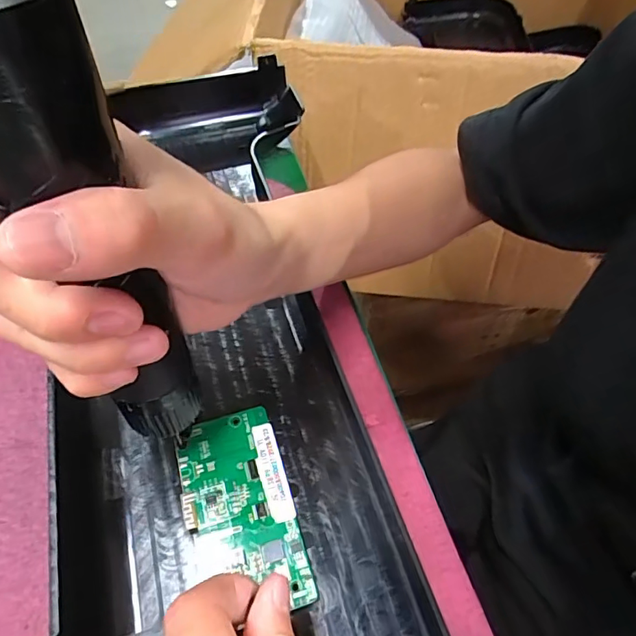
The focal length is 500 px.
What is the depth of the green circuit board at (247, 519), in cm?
23.6
